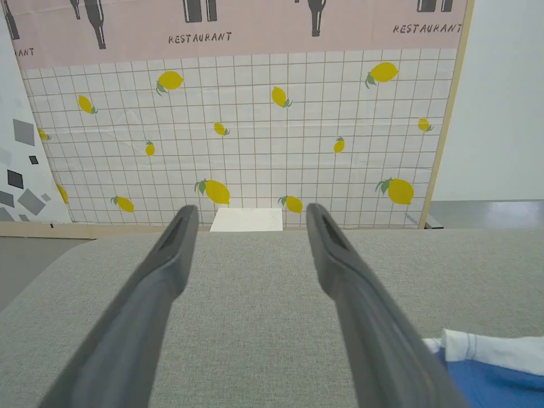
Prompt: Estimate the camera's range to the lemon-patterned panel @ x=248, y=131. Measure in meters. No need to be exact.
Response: About 0.81 meters.

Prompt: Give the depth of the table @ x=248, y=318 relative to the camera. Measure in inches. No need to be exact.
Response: About 10 inches.

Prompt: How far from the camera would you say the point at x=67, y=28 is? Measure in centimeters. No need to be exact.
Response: About 66 centimeters.

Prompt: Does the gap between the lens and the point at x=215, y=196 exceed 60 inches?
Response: No.

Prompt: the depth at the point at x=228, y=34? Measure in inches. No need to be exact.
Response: About 27 inches.

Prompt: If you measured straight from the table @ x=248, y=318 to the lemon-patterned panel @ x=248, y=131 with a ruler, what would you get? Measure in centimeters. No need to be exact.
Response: About 64 centimeters.

